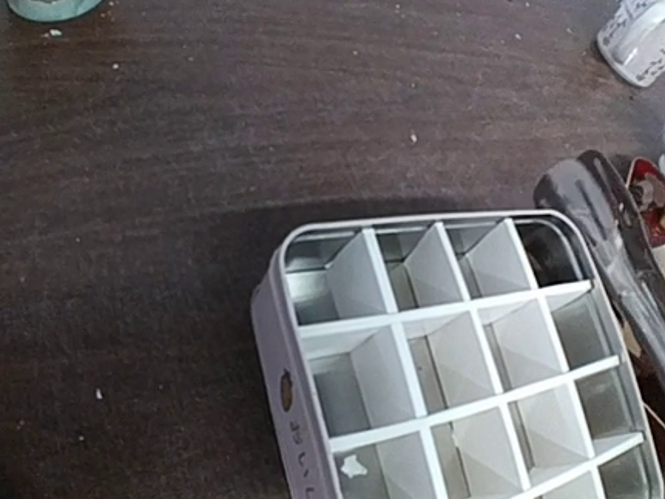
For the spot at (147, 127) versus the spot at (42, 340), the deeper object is the spot at (147, 127).
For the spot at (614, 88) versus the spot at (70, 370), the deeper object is the spot at (614, 88).
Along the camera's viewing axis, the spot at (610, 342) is 0.258 m out.
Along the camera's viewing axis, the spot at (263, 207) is 0.281 m out.
